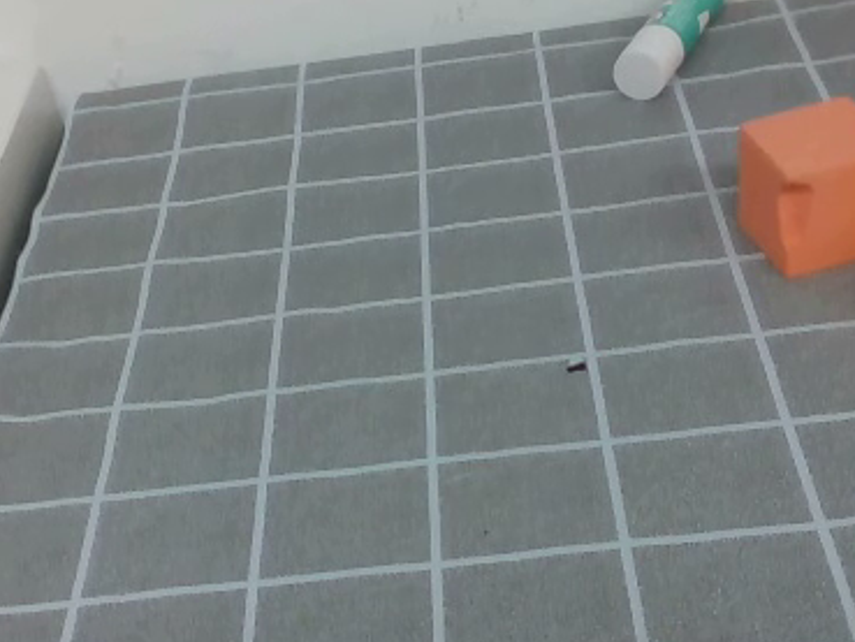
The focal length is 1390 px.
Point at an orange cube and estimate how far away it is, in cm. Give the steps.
Position in the image: (819, 168)
Opposite edges: (801, 107), (840, 262)
Apparent size = sqrt((840 - 801)**2 + (262 - 107)**2) = 160 px
Actual size ~ 5.3 cm
Distance from the camera = focal length * actual size / apparent size = 1390 * 5.3 / 160 = 46.0 cm
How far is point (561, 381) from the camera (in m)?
0.437
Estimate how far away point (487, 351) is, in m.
0.457
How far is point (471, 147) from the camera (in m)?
0.563
